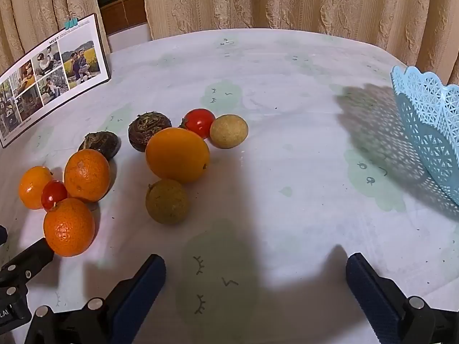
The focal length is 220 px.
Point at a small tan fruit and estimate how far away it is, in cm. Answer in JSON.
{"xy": [229, 130], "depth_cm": 15.0}
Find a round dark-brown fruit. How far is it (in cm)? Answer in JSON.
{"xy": [148, 123], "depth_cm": 15.8}
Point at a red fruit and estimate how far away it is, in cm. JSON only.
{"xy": [199, 120], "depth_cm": 15.6}
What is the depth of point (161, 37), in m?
0.474
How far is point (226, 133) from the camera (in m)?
0.151
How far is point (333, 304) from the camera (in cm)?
9.7
